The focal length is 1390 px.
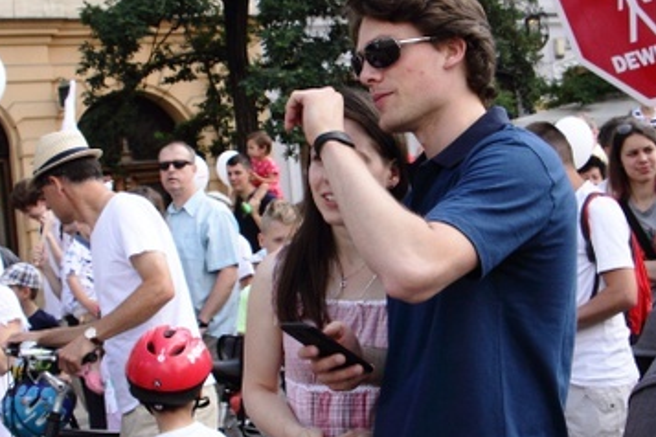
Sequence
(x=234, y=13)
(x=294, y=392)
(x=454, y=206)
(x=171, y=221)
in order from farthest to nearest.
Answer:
(x=234, y=13)
(x=171, y=221)
(x=294, y=392)
(x=454, y=206)

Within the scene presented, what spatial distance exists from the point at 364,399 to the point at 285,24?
12585mm

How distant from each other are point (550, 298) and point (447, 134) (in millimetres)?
372

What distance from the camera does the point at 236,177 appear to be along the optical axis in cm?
1138

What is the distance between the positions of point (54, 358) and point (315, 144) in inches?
108

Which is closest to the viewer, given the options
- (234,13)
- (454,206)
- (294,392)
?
(454,206)

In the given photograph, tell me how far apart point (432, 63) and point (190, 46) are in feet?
48.3

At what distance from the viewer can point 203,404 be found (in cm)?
455

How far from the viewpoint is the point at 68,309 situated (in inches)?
343

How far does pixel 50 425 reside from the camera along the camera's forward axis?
16.5 ft

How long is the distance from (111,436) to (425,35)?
10.7ft

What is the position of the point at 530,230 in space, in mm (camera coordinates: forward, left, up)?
(2482, -362, -21)

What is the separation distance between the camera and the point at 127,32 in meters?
15.5

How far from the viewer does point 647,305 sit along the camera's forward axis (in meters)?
5.93

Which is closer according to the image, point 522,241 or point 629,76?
point 522,241

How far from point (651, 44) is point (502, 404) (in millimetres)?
3424

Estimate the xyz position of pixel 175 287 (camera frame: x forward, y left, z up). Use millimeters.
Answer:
(5196, 570, -258)

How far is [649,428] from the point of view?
2851 mm

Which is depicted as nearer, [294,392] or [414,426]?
[414,426]

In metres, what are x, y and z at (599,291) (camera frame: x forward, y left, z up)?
(5.08, -1.00, -0.27)

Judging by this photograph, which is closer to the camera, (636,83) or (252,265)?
(636,83)

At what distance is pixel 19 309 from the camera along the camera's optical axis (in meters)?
5.95

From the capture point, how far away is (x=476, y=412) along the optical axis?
248 cm
